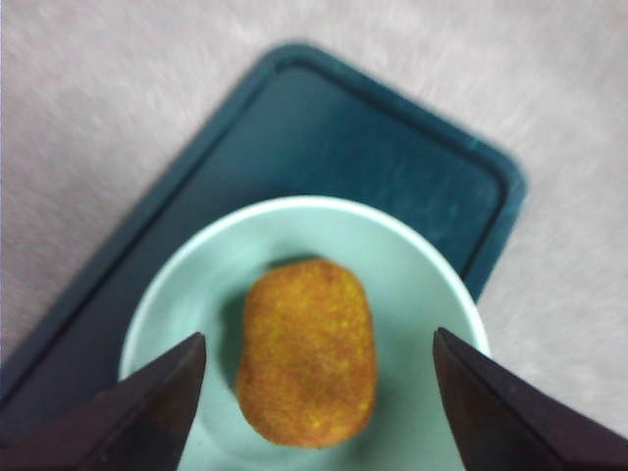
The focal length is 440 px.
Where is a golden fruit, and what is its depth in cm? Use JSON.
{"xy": [309, 350], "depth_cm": 16.1}
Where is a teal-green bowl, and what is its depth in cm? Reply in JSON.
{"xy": [190, 280], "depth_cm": 17.0}
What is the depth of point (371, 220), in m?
0.17
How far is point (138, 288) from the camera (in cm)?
20.9
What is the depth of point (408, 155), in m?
0.24
